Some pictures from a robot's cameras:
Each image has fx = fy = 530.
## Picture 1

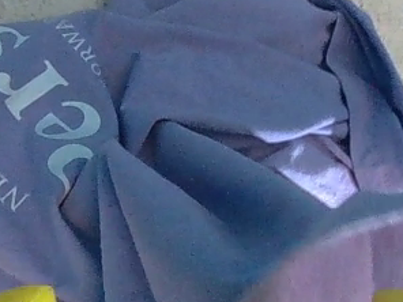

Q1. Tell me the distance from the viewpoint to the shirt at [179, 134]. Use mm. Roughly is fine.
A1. Approximately 270 millimeters

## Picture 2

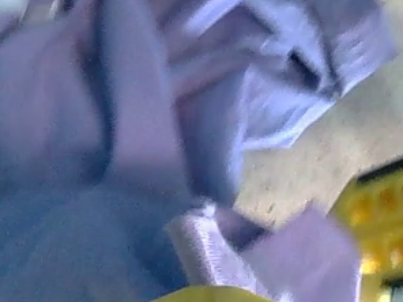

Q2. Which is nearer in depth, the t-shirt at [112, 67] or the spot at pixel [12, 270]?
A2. The spot at pixel [12, 270]

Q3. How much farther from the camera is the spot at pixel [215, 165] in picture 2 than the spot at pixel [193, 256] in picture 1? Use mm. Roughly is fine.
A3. 76 millimeters

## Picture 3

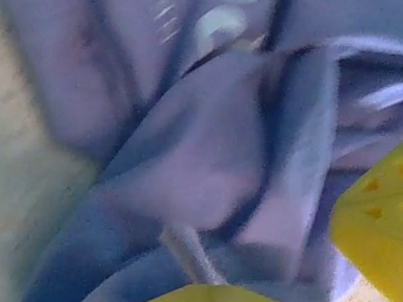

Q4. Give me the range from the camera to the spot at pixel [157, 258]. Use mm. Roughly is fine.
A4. Approximately 197 millimeters

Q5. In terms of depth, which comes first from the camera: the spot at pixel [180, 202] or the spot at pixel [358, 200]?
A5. The spot at pixel [358, 200]

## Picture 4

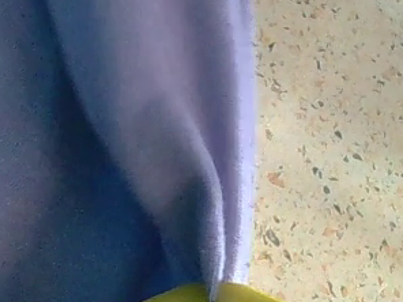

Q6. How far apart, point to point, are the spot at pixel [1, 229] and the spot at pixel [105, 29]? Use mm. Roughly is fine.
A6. Approximately 47 millimeters

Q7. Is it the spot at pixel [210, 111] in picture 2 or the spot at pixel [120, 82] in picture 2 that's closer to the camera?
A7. The spot at pixel [120, 82] in picture 2

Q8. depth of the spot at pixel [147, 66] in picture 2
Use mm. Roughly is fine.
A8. Approximately 249 millimeters

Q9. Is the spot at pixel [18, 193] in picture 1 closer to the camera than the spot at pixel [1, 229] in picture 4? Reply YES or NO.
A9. NO

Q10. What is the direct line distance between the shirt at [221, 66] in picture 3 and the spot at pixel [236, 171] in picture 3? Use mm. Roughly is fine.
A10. Approximately 48 millimeters

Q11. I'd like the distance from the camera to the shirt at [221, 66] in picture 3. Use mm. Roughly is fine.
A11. Approximately 237 millimeters

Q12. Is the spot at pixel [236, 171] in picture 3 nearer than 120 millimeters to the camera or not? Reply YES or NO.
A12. NO

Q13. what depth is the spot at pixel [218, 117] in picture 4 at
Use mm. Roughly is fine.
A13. Approximately 122 millimeters

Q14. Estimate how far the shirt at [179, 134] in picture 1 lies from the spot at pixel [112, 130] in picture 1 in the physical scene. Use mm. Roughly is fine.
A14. Approximately 35 millimeters

